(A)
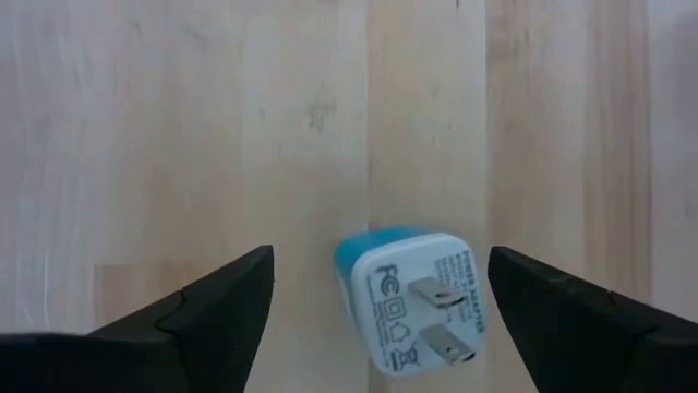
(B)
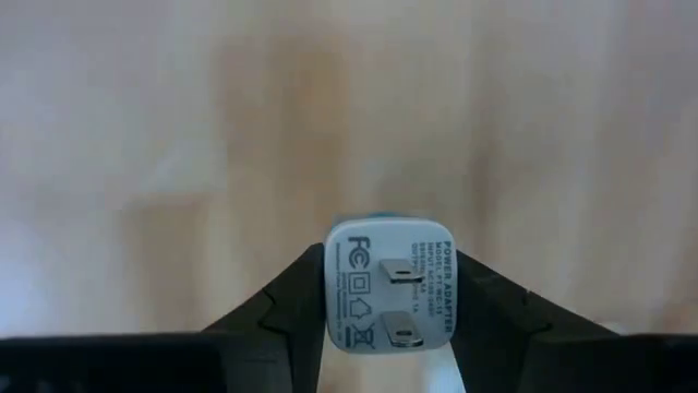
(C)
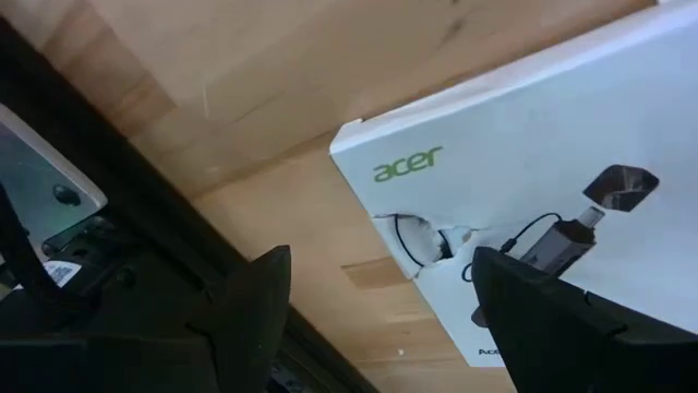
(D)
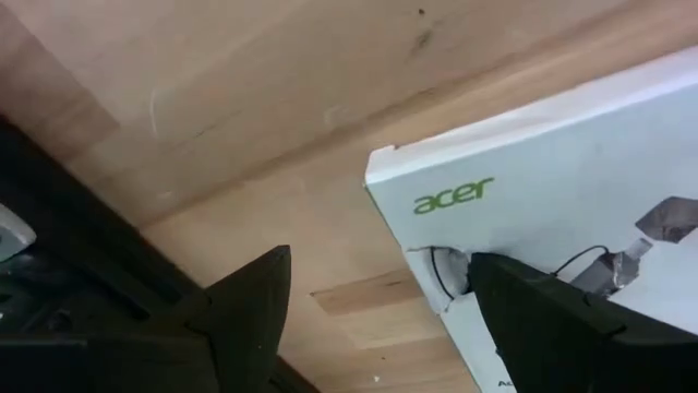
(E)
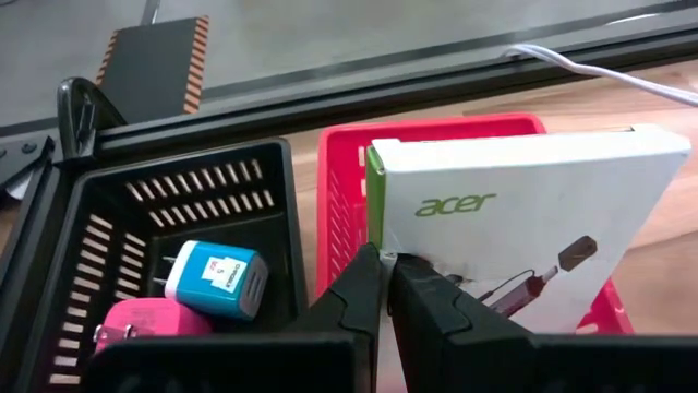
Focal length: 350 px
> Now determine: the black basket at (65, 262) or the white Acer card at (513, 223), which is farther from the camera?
the black basket
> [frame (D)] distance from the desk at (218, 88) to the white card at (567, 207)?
approx. 87 mm
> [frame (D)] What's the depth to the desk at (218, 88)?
approx. 88 mm
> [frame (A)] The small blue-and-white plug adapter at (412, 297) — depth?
approx. 98 mm
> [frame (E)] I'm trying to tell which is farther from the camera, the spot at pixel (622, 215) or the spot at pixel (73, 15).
the spot at pixel (73, 15)
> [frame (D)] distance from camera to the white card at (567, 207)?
approx. 77 mm
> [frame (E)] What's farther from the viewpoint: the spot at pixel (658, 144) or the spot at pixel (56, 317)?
the spot at pixel (56, 317)
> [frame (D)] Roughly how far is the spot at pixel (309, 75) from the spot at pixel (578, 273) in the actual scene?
approx. 82 mm
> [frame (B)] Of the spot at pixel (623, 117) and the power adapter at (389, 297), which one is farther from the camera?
the spot at pixel (623, 117)
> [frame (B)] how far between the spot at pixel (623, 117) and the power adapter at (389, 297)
approx. 123 mm
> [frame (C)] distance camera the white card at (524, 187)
approx. 97 mm
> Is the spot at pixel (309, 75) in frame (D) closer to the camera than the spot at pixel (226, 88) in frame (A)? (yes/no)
yes
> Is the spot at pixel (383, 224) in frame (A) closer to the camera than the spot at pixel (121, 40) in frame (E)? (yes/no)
yes
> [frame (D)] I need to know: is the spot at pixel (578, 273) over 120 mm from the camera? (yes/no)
no
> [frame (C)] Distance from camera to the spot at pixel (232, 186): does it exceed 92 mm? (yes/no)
yes
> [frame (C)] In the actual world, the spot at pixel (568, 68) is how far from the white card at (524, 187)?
approx. 33 mm
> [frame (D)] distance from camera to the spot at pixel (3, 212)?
approx. 105 mm
